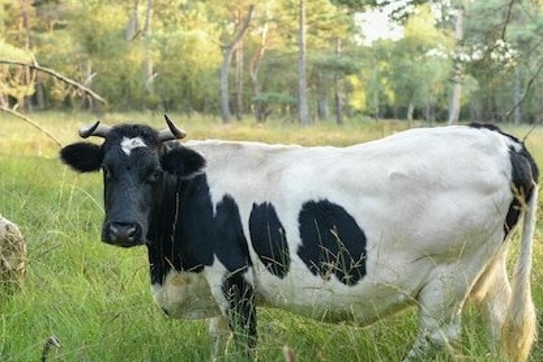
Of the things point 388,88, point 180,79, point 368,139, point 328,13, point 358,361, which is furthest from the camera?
point 388,88

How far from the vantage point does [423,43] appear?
47.0 metres

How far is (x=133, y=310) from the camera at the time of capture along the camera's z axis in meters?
4.07

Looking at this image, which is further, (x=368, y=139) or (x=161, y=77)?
(x=161, y=77)

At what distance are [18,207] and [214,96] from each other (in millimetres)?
40658

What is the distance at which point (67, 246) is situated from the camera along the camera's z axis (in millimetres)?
5482

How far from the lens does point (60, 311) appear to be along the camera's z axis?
3996 millimetres

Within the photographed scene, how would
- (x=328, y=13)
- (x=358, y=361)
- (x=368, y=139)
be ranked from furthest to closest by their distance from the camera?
(x=328, y=13), (x=368, y=139), (x=358, y=361)

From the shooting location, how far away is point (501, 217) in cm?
361

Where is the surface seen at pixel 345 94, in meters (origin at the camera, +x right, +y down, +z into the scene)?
(6.99, -8.21, 59.91)

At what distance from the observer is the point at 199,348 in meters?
3.57

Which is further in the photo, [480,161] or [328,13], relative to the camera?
[328,13]

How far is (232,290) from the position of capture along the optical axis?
3.72 meters

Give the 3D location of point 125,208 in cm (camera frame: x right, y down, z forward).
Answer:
(-86, 16, 366)

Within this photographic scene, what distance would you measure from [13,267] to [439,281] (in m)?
3.04

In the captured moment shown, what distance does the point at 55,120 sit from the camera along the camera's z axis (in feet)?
73.7

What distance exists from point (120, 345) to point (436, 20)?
189 feet

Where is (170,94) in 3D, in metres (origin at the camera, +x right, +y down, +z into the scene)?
(-7.09, -6.03, 43.47)

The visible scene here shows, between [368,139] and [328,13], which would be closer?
[368,139]

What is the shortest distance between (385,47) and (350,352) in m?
45.8

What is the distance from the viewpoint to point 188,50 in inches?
1364

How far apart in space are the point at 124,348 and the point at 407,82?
1904 inches

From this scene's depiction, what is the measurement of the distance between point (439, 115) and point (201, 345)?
239ft
